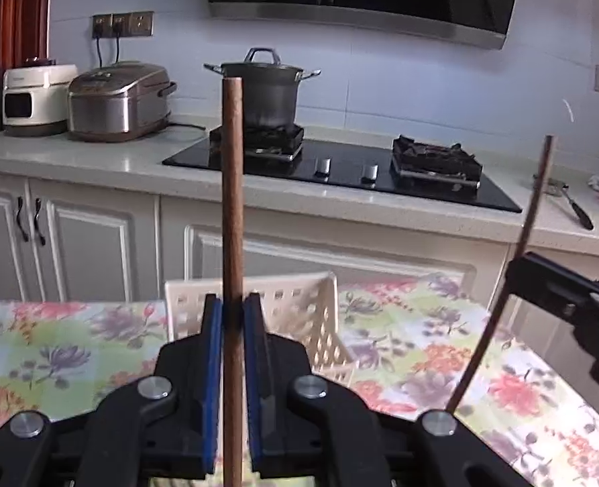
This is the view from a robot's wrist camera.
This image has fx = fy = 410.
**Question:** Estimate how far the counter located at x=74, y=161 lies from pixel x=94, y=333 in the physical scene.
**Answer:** 55.6 centimetres

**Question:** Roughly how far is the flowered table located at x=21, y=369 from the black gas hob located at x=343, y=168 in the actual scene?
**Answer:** 78.3 centimetres

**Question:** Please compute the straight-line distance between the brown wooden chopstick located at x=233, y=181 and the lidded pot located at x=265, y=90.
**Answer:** 88.1 centimetres

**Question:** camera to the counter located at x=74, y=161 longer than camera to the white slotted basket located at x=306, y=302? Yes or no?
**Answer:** Yes

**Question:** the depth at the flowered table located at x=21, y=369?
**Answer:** 37.7 centimetres

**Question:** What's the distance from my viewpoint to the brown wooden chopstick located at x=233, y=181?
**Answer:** 11.9 centimetres

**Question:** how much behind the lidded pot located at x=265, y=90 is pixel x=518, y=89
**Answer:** 23.3 centimetres

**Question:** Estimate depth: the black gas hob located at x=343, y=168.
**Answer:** 95.8 centimetres

